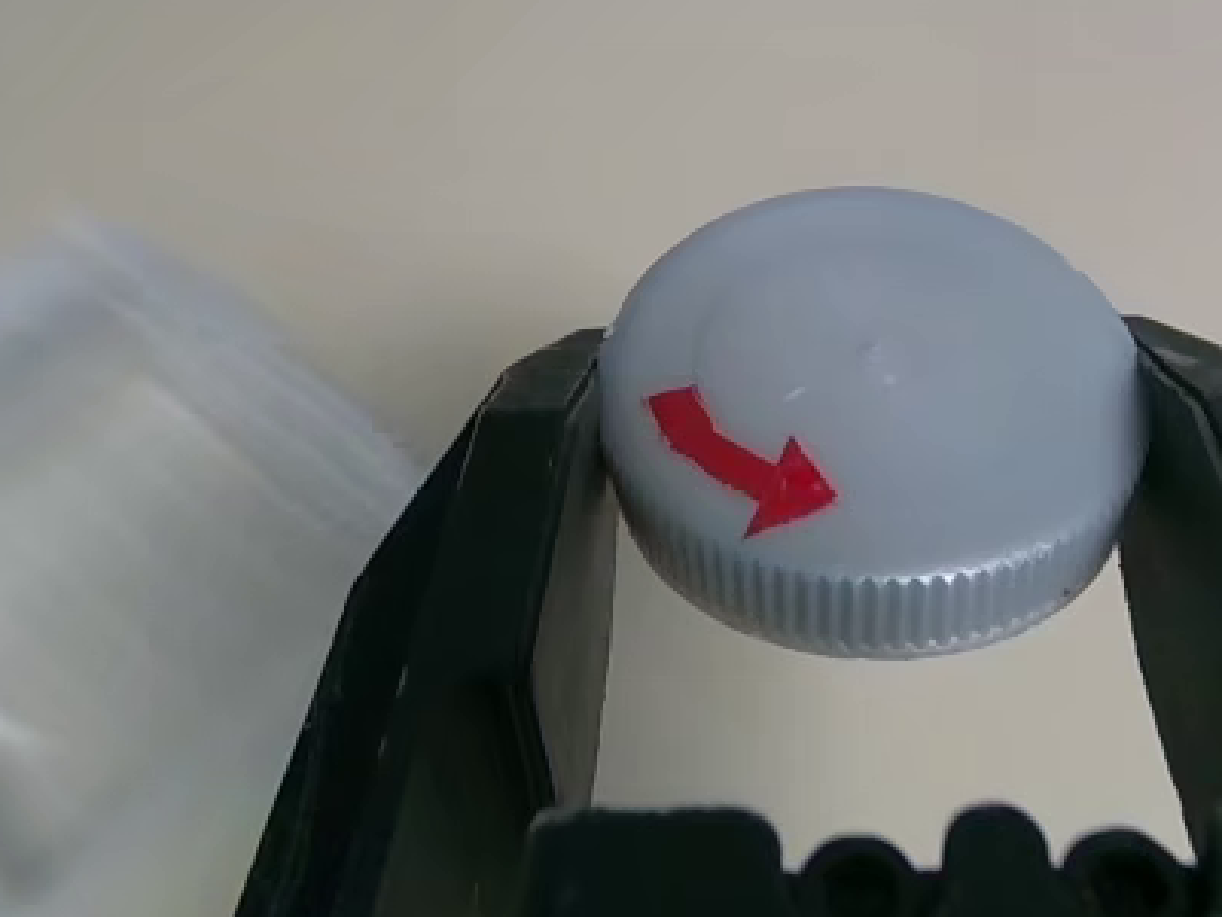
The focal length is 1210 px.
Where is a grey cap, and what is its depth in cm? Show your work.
Position in the image: (873, 415)
Opposite edges: (601, 436), (1140, 413)
Span in pixels = √((1140 − 601)² + (436 − 413)²) = 539 px
Real span ≈ 5.0 cm
Depth = focal length × real span / span in pixels = 1210 × 5.0 / 539 = 11.2 cm
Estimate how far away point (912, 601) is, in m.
0.100
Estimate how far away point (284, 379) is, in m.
0.296
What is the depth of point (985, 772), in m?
0.246
